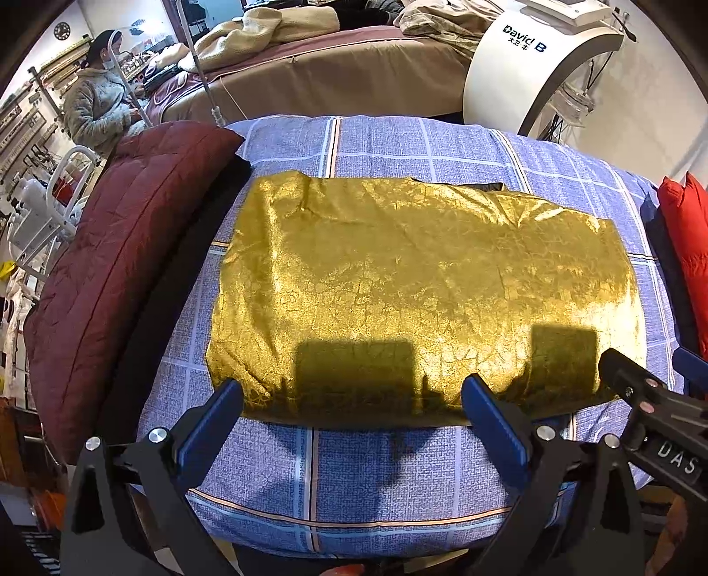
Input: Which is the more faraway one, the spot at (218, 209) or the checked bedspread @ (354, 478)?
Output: the spot at (218, 209)
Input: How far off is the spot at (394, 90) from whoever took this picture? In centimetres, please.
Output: about 89.1cm
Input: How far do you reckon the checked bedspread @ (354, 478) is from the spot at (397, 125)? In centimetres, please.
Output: about 50.9cm
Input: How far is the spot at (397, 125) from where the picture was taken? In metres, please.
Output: about 0.395m
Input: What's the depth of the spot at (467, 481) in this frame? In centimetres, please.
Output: about 21.6cm
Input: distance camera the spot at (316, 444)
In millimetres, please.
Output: about 240mm
